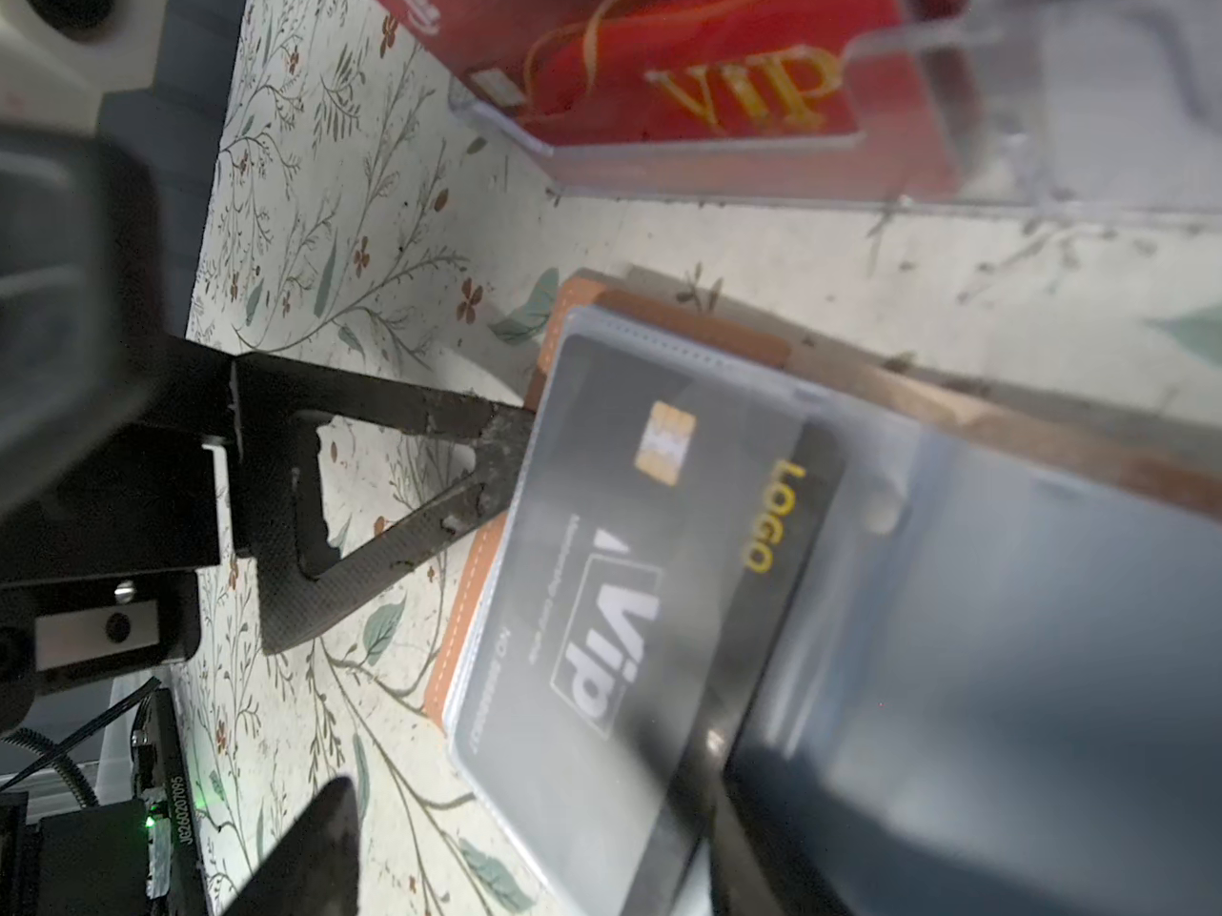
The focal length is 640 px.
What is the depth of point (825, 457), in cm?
8.5
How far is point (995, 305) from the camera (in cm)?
7.9
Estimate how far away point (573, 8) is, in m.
0.087
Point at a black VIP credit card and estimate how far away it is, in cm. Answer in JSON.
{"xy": [682, 479], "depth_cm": 10.0}
